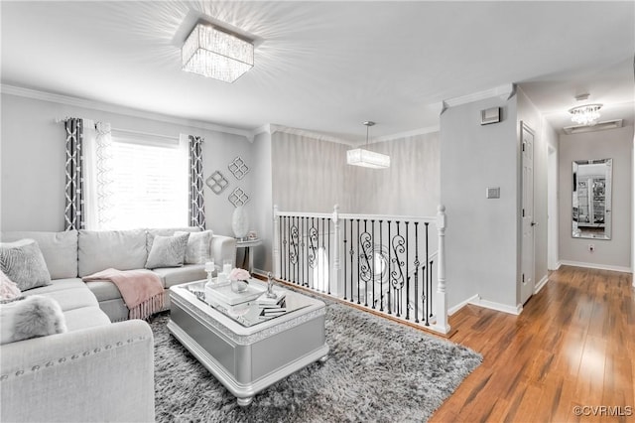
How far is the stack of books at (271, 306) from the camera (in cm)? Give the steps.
Edges: (259, 305), (286, 305)
Real size ≈ 20.0 cm
Size in pixels = 286 − 259 = 27 px
Focal length ≈ 290 px
Distance = focal length × real size / size in pixels = 290 × 20.0 / 27 = 214.8 cm
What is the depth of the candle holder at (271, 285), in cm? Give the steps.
Edges: (269, 272), (272, 298)
Real size ≈ 20.3 cm
Size in pixels = √((272 − 269)² + (298 − 272)²) = 26 px
Distance = focal length × real size / size in pixels = 290 × 20.3 / 26 = 226.4 cm
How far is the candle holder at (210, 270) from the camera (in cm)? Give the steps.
Edges: (210, 260), (210, 283)
Real size ≈ 21.1 cm
Size in pixels = 283 − 260 = 23 px
Distance = focal length × real size / size in pixels = 290 × 21.1 / 23 = 266.0 cm
